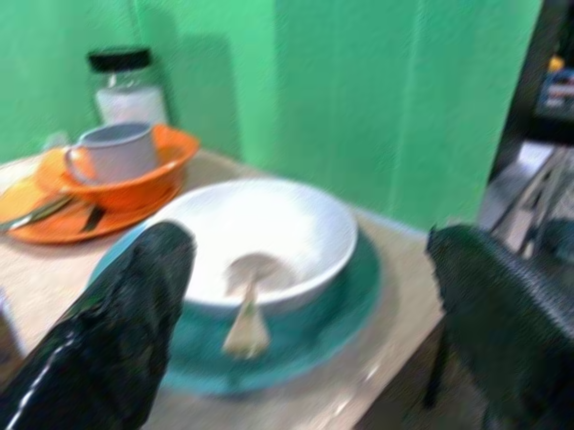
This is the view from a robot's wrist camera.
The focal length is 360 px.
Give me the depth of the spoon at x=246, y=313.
0.198 m
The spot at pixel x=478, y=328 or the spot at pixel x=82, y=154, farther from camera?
the spot at pixel x=82, y=154
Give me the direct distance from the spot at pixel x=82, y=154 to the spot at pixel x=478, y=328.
0.455 m
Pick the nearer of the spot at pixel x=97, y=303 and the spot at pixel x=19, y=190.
the spot at pixel x=97, y=303
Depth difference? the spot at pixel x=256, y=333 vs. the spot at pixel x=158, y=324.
0.121 m
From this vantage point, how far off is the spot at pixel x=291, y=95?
0.404 m
